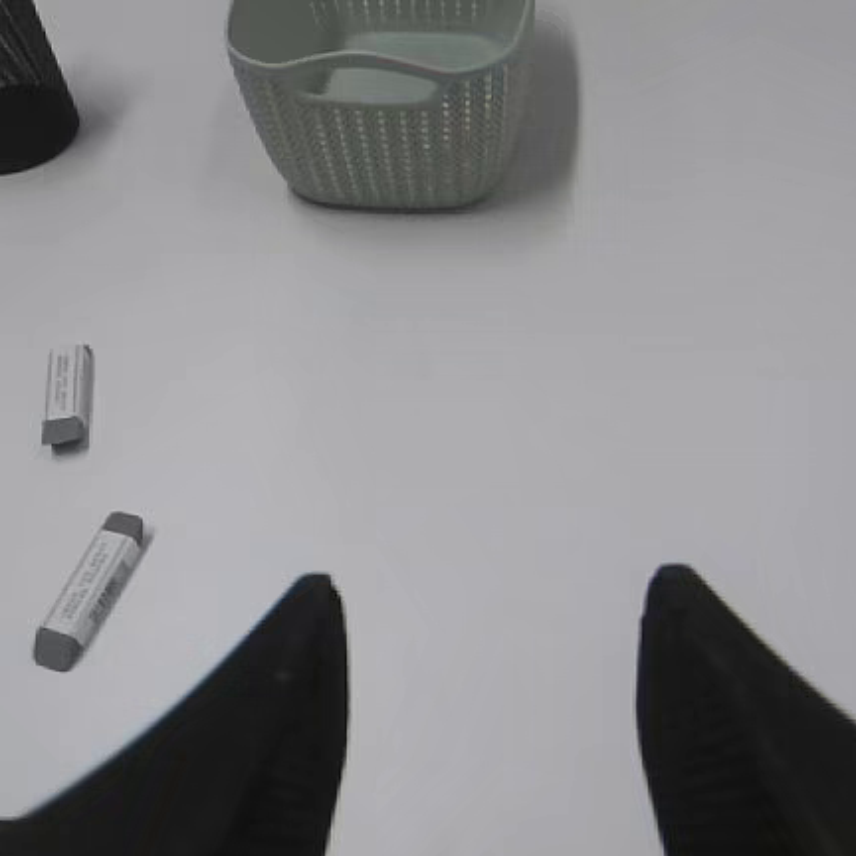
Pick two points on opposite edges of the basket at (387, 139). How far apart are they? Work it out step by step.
Real size ≈ 13.8 cm
Opposite edges: (246, 106), (522, 106)
Size in pixels = 522 - 246 = 276 px
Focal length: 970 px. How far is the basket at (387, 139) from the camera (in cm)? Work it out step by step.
Distance = focal length · real size / size in pixels = 970 · 13.8 / 276 = 48.5 cm
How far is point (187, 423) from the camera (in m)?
0.44
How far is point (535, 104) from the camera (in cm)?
59.4
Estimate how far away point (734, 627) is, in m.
0.10
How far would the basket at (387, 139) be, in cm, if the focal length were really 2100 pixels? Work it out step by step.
Distance = focal length · real size / size in pixels = 2100 · 13.8 / 276 = 105.0 cm
